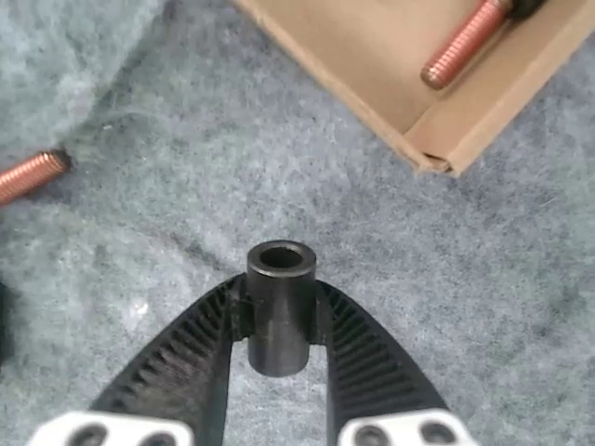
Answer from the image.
Please determine whether point 363,287 is closer to the camera than the cardboard box seen at 446,139. True or false?
False
how much deeper in the frame is point 257,394 than point 458,166
Tell me briefly.
Estimated 49 millimetres.
Less than 53 millimetres between the lens and point 330,299? True or false?
False
Report the depth value at point 168,243. Tell me briefly.
Depth: 146 millimetres.
Please report the distance between the lens and point 350,72. Tell me briefly.
I'd say 139 millimetres.
